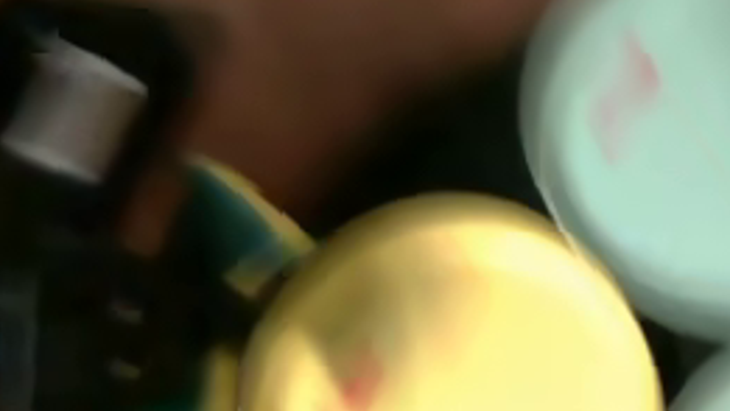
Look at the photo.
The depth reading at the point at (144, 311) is 29.9 cm.
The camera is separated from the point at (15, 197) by 29.1 cm.
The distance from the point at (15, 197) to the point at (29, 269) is 3.6 cm.
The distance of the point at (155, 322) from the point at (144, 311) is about 0.5 cm.
